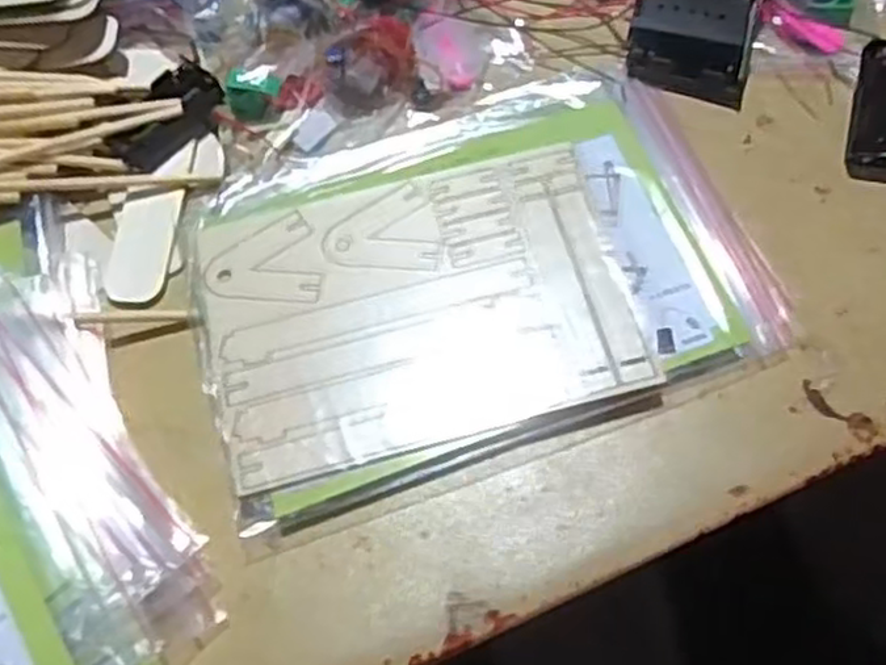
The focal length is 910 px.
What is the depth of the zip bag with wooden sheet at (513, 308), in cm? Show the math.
Endpoints: (204, 384), (718, 202)
True size ~ 24.4 cm
Apparent size = sqrt((718 - 204)**2 + (384 - 202)**2) = 545 px
Depth = focal length * true size / apparent size = 910 * 24.4 / 545 = 40.7 cm
